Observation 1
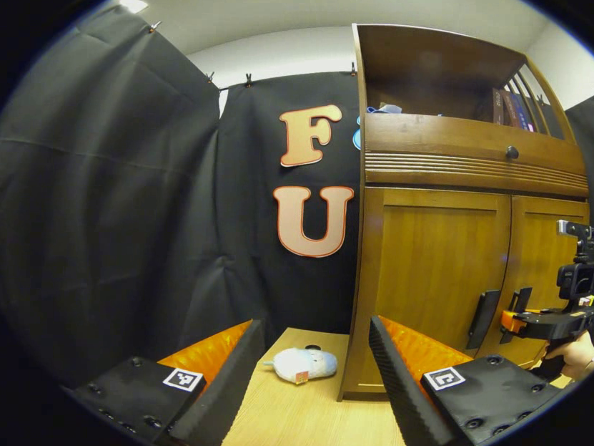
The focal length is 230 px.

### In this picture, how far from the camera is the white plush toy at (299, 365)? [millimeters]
Maybe 520 mm.

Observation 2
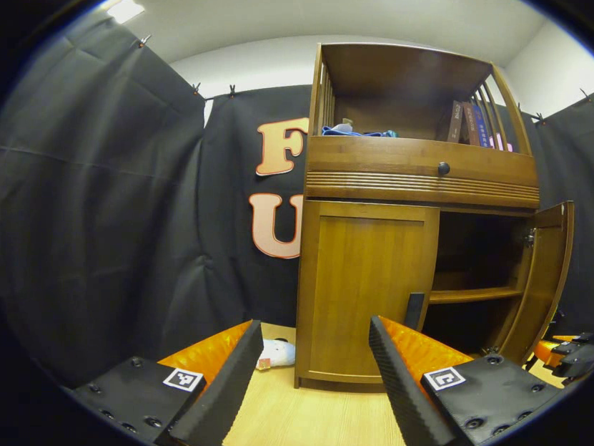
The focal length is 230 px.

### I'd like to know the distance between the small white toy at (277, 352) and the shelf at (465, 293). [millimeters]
About 582 mm apart.

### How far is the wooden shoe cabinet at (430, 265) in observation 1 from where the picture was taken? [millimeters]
I'd say 335 mm.

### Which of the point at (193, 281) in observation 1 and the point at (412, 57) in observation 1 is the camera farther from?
The point at (193, 281) in observation 1 is the farther one.

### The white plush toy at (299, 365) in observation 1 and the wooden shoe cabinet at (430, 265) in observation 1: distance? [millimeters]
They're about 467 mm apart.

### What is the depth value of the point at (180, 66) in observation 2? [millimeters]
The point at (180, 66) in observation 2 sits about 1291 mm away.

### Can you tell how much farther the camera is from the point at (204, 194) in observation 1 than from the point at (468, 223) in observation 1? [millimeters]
627 mm more distance.

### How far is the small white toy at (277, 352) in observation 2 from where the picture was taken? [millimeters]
Maybe 627 mm.

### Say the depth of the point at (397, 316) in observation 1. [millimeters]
Maybe 354 mm.

